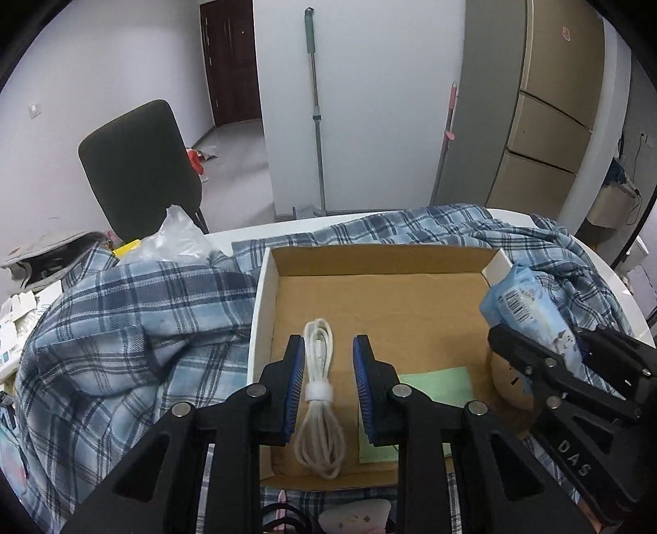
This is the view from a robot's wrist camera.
Give me the depth of the surface at <265, 169>. Round it. Write numbers in words. Two hundred five centimetres.
What distance is there between the surface at <226, 210> and the surface at <265, 169>? Round it. Write numbers in words. Sixty-three centimetres.
Check if the surface at <357, 191> is closer to camera than the surface at <196, 418>. Return a boolean. False
how far is it the surface at <357, 191> to the surface at <446, 279>
Round it. Write numbers in words. One hundred eighteen centimetres.
What's the range from the camera to the surface at <247, 98>? Round it. Write numbers in words. Two hundred eighty-one centimetres.
